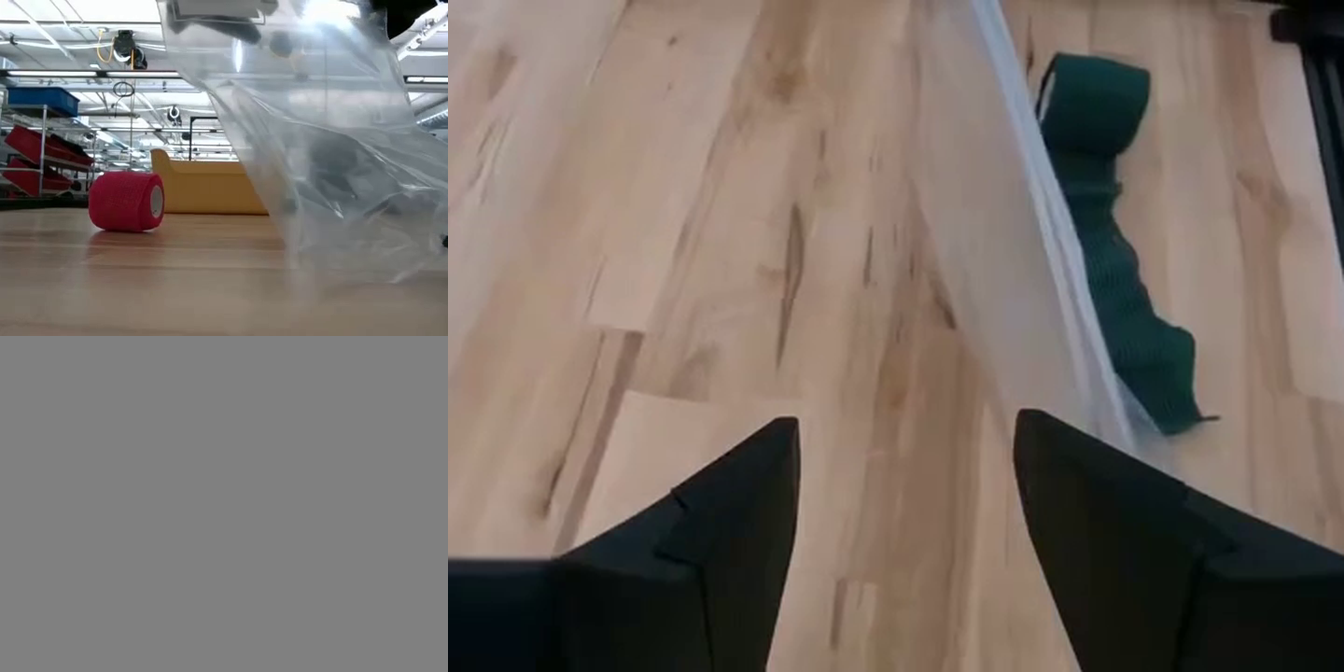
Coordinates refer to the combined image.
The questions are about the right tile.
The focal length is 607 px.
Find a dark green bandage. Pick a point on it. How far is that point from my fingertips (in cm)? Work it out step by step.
Where the fingertips would meet: at (910, 448), depth ≈ 11.0 cm
Dark green bandage: at (1112, 245), depth ≈ 32.8 cm
Ahead = object depth - fingertip depth = 32.8 - 11.0 = 21.8 cm
Right of the fingertips ≈ 13.0 cm
Down from the fingertips ≈ -7.2 cm
Straight-line distance = sqrt(ahead^2 + right^2 + down^2) = sqrt(21.8^2 + 13.0^2 + (-7.2)^2) = 26.4 cm
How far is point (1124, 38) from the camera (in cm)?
40.4
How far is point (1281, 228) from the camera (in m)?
0.342
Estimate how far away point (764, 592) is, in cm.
8.0
